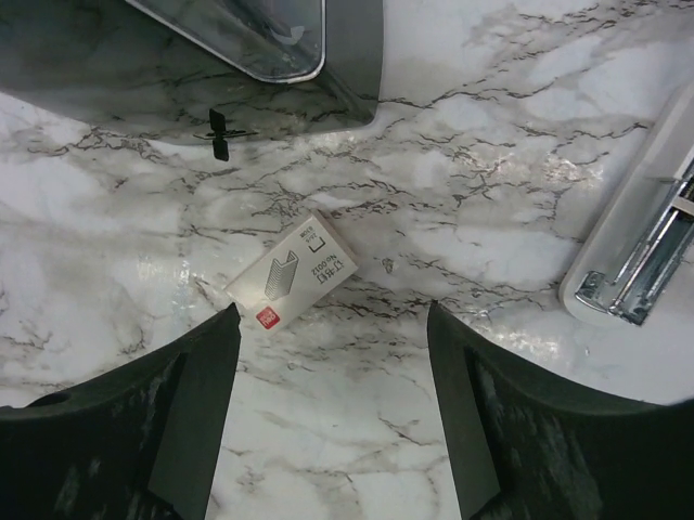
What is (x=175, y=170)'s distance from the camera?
0.196 m

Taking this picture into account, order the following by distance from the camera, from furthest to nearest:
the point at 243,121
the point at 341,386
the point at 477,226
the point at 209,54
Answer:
1. the point at 341,386
2. the point at 477,226
3. the point at 243,121
4. the point at 209,54

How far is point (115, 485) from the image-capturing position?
7.0 cm

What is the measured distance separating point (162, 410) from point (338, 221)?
0.399ft

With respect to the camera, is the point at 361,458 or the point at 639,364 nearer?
the point at 639,364

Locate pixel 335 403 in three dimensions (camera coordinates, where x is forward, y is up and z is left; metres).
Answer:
(0.213, -0.071, 0.007)

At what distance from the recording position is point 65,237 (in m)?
0.210

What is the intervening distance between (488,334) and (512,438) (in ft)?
0.431

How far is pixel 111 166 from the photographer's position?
7.85 inches

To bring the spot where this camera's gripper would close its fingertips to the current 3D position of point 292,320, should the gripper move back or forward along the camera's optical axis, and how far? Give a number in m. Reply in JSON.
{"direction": "forward", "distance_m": 0.041}

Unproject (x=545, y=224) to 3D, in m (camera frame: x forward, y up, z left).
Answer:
(0.184, 0.016, -0.085)

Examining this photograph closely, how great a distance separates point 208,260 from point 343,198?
72 millimetres

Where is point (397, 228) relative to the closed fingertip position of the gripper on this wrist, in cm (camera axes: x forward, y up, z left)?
(4.2, 3.5, -2.7)

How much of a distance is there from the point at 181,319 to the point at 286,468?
0.316ft

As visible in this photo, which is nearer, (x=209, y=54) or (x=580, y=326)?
(x=209, y=54)

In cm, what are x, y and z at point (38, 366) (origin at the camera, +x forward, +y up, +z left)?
(22.8, -5.7, 16.9)

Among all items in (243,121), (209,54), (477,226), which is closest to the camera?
(209,54)

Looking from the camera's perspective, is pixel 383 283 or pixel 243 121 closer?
pixel 243 121

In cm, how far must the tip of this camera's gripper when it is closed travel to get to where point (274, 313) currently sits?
4.9

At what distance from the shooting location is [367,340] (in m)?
0.204

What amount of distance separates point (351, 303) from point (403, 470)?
93mm

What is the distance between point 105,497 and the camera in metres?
0.069

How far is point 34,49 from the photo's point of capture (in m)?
0.085

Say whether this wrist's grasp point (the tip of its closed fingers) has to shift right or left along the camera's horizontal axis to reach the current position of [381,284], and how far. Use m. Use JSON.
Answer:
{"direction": "right", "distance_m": 0.020}

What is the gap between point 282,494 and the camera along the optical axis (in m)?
0.229

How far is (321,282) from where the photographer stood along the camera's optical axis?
0.185 meters

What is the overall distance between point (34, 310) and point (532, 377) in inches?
9.60
